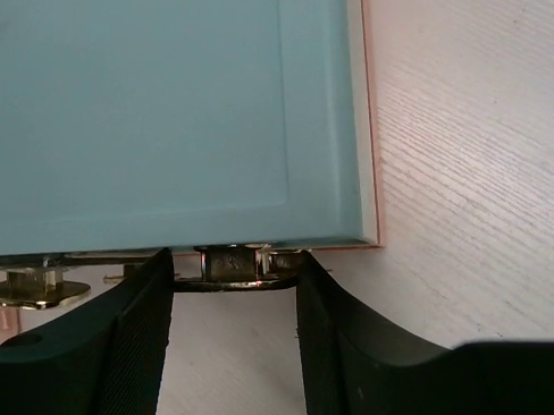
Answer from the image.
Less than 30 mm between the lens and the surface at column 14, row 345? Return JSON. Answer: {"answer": false}
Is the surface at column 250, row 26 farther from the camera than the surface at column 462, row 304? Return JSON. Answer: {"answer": false}
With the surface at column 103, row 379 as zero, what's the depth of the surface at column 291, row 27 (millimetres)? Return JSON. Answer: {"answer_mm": 25}
